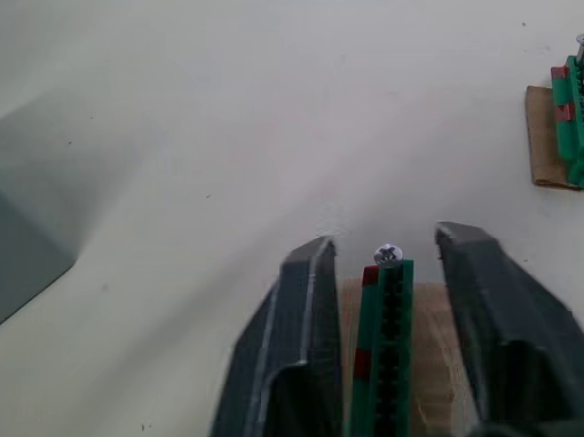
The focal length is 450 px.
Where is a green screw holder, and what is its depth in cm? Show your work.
Location: (381, 333)
Edge pixels: (356, 348), (411, 351)
Span in the image = sqrt((411 - 356)^2 + (351 - 348)^2) = 55 px
Physical span: about 1.2 cm
Distance = focal length * physical span / span in the image = 450 * 1.2 / 55 = 9.8 cm
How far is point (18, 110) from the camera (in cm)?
17.5
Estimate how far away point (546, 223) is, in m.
0.127
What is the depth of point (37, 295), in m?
0.130
